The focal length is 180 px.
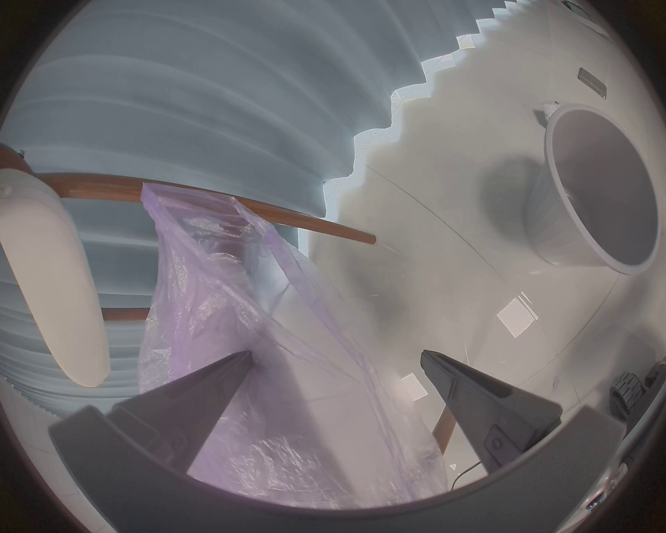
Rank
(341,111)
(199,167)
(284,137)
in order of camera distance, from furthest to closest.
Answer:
(341,111), (284,137), (199,167)

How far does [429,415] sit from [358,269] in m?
0.470

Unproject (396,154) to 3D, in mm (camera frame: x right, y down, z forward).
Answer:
(193, -344, 477)

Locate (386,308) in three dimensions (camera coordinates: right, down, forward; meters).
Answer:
(0.145, 0.113, 0.476)

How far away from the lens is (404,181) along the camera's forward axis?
460mm

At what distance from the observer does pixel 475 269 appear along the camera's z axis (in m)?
0.340

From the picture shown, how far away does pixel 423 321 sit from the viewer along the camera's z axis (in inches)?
16.07

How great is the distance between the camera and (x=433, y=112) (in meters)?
0.394

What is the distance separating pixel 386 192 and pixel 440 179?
158 mm

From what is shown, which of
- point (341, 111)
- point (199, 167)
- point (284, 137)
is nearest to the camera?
point (199, 167)

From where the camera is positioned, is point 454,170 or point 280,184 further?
point 280,184

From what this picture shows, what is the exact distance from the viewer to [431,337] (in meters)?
0.391

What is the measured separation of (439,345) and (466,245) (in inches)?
9.61

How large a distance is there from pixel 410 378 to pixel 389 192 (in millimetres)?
520

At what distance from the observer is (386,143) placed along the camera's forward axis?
0.499 m

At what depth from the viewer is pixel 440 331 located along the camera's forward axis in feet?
1.245

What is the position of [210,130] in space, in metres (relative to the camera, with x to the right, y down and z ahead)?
(-0.289, -0.321, 0.308)

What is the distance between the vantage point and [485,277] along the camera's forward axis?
32.4 cm

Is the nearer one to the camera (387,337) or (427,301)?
(427,301)

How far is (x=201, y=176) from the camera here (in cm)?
31.5

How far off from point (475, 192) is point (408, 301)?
0.318m

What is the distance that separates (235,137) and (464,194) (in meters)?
0.583

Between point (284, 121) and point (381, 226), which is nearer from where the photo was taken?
point (284, 121)
